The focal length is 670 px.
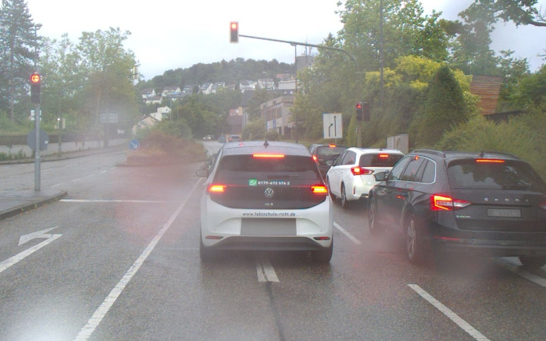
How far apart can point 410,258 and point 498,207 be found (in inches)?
65.6

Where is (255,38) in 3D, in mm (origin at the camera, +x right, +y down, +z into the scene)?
(-855, -6025, 31901)

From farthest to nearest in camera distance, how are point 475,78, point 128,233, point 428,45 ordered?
point 475,78, point 428,45, point 128,233

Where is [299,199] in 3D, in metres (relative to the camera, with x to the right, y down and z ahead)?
(0.33, 0.35, 8.39)

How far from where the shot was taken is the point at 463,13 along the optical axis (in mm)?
18623

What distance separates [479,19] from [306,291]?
1257cm

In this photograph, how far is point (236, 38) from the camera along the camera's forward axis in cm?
3157

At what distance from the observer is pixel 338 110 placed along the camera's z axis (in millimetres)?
48806

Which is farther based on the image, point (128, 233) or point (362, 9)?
point (362, 9)

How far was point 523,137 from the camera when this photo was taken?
918 inches

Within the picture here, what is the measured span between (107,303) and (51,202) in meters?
10.6

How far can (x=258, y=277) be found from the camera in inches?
321

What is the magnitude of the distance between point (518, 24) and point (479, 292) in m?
12.1

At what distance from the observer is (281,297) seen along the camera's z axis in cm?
820

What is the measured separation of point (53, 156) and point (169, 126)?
16024 mm

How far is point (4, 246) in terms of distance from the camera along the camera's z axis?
9.96m

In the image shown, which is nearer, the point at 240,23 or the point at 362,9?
the point at 240,23

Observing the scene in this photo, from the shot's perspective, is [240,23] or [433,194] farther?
[240,23]

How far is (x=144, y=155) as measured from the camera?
38.0m

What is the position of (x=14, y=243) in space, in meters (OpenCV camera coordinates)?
(-3.92, 1.06, 10.06)

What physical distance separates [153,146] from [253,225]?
1259 inches

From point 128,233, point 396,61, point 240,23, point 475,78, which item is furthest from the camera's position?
point 475,78

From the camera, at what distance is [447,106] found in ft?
93.5
